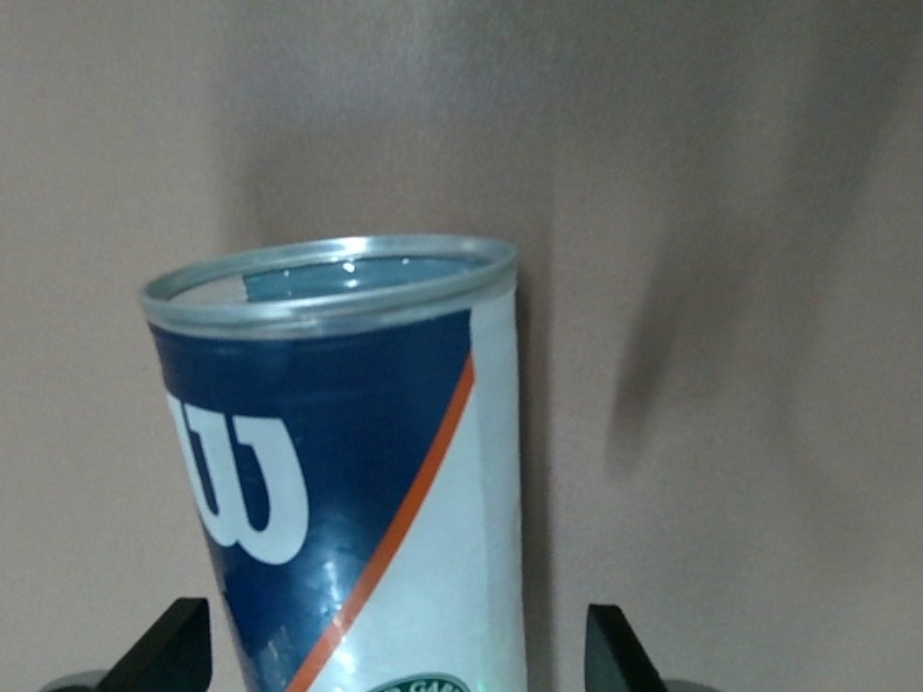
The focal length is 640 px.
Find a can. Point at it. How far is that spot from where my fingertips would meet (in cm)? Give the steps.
Where the fingertips would meet: pixel (398, 640), depth ~ 16.4 cm
Can: pixel (340, 371), depth ~ 10.2 cm
Forward = object depth - fingertip depth = 10.2 - 16.4 = -6.2 cm
Right of the fingertips ~ -0.5 cm
Down from the fingertips ~ -6.7 cm
Total distance = sqrt(forward**2 + right**2 + down**2) = sqrt((-6.2)**2 + (-0.5)**2 + (-6.7)**2) = 9.1 cm
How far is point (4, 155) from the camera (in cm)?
16.7
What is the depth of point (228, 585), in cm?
12.9
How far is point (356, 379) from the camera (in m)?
0.103
